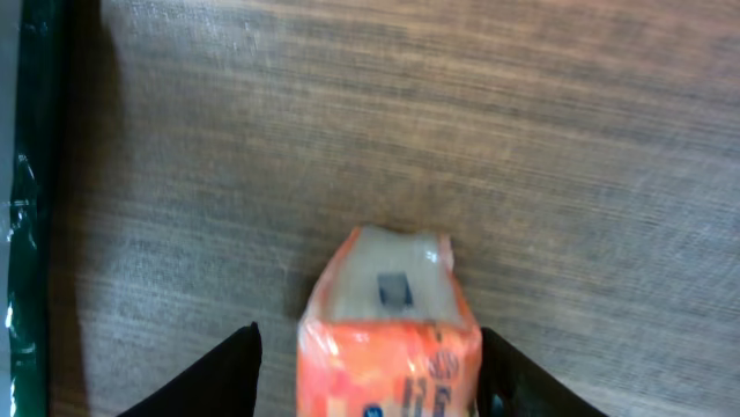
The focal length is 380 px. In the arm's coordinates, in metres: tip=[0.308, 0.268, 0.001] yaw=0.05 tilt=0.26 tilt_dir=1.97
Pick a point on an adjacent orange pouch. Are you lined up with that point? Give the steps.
Adjacent orange pouch: at (389, 331)
Where the gripper would land: (369, 323)
Offset right in the image ≈ 0.007 m
Offset up in the image ≈ 0.025 m (as if seen from straight overhead; perspective puts the point's pixel below the landing spot)
Image right, in the arm's axes = (cos(yaw), sin(yaw)) = (cos(0.05), sin(0.05)) = (0.999, 0.050)
Image up, in the arm's axes = (-sin(yaw), cos(yaw)) = (-0.050, 0.999)
Move = offset right × image right + offset up × image up = 0.007 × (0.999, 0.050) + 0.025 × (-0.050, 0.999) = (0.006, 0.025) m
Target = tip + move = (0.308, 0.268) + (0.006, 0.025) = (0.314, 0.293) m
Distance to move = √(0.006² + 0.025²) = 0.026 m
Lined up (within 0.02 m)? 0.026 ≥ 0.02, so no
